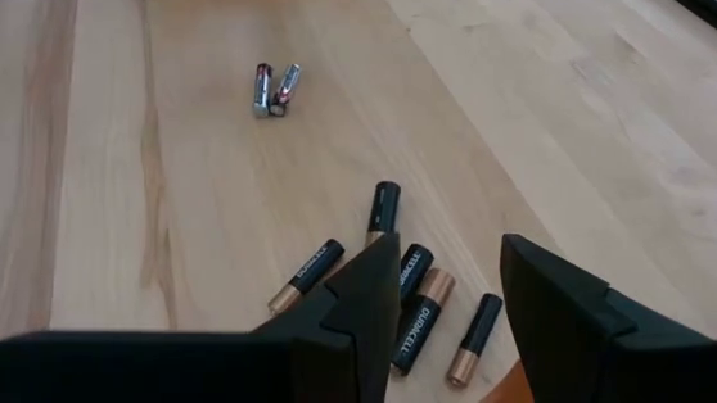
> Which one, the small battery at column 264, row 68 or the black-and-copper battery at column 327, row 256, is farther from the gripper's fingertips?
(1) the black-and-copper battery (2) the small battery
2
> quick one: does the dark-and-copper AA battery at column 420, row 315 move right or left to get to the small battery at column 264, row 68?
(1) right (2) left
2
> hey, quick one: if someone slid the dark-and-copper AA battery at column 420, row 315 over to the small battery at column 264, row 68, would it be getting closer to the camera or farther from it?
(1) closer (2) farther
2
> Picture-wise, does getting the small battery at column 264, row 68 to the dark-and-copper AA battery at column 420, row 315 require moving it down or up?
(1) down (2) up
1
